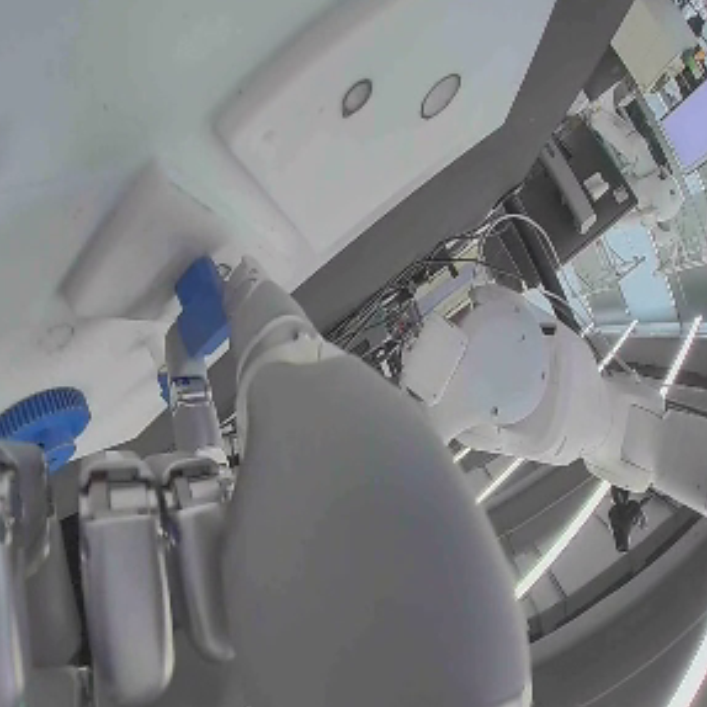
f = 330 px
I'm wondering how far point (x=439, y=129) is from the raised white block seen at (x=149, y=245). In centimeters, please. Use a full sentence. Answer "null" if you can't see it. The actual distance between the raised white block seen at (x=149, y=245) and point (x=439, y=129) is close to 14.3 cm.
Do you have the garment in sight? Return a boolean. false
